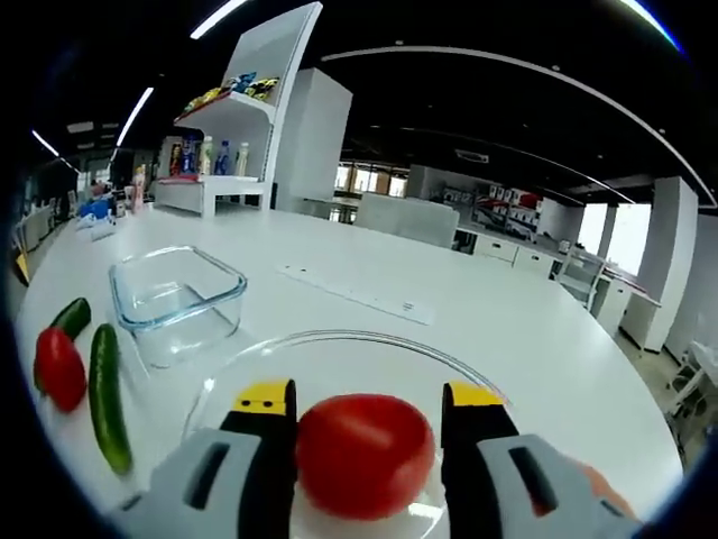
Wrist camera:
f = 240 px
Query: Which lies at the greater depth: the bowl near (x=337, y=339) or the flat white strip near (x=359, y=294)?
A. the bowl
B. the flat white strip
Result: B
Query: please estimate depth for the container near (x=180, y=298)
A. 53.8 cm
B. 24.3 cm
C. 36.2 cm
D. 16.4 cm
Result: B
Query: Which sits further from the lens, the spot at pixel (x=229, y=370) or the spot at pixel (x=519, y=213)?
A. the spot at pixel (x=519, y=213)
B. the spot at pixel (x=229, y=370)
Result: A
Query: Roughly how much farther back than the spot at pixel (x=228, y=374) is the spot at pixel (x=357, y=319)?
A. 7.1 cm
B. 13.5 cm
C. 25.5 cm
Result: B
